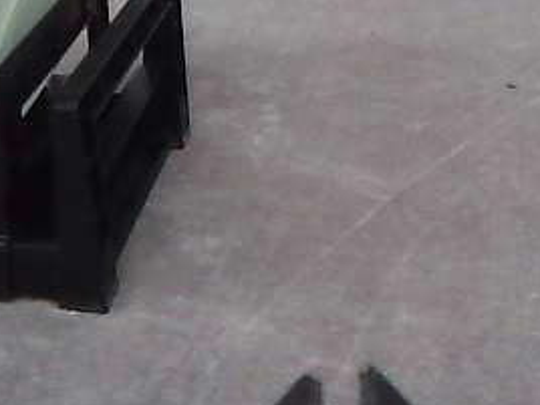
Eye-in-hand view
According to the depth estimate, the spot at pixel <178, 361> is 11.3 in from the camera.
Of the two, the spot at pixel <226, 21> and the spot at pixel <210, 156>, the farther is the spot at pixel <226, 21>.
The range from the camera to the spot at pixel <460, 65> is 17.9 in.
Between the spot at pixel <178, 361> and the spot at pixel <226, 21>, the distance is 10.1 in.
